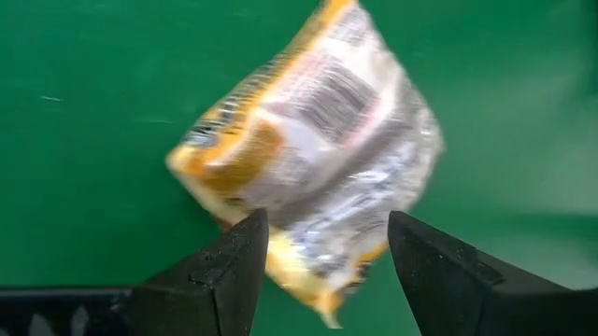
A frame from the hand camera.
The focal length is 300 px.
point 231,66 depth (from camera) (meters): 0.147
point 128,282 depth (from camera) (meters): 0.125
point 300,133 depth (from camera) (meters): 0.121
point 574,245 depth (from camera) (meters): 0.324
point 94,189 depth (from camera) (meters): 0.120
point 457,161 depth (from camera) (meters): 0.230
